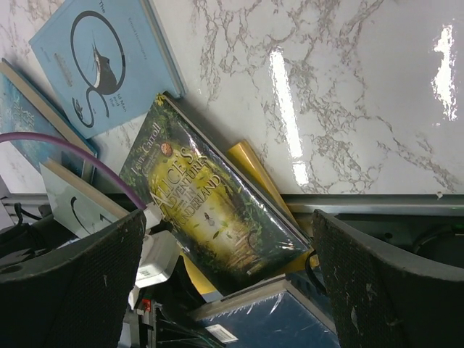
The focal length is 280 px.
Which is closer to the manipulator's fingertips, the teal book near (26, 112) or the dark green-gold book near (229, 228)? Use a full sentence.
From the fingertips, the nearer of the teal book near (26, 112) and the dark green-gold book near (229, 228) is the dark green-gold book.
gripper pushed 0.6 meters where it points... still short of the light blue book near (105, 61)? (Y/N)
N
Is the light blue book near (105, 61) positioned to the left or right of the gripper in this frame? Use a full sentence.
To grasp the light blue book near (105, 61), the jaws have to slide left.
